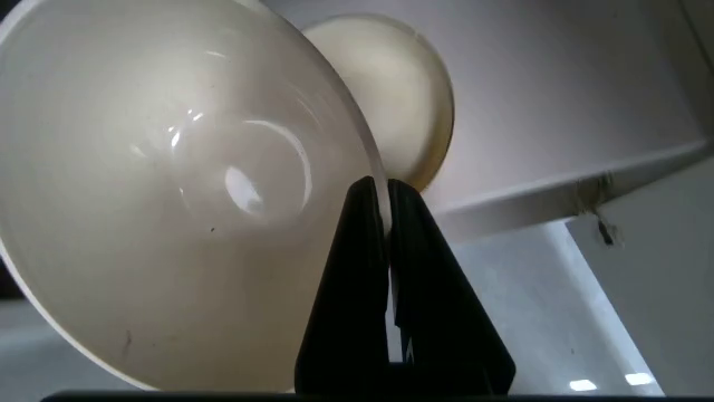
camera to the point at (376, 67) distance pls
Somewhere near 240 millimeters.
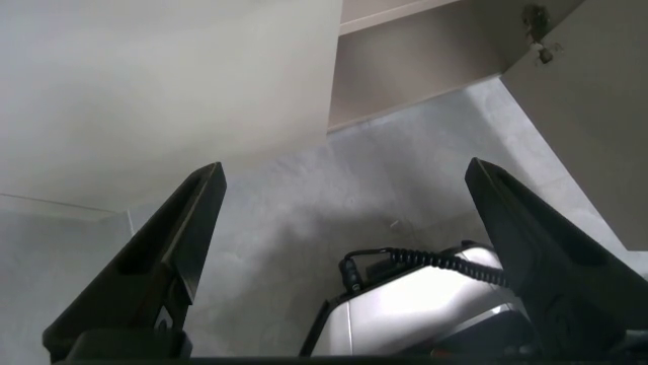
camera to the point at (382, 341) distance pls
Somewhere near 466 millimeters.
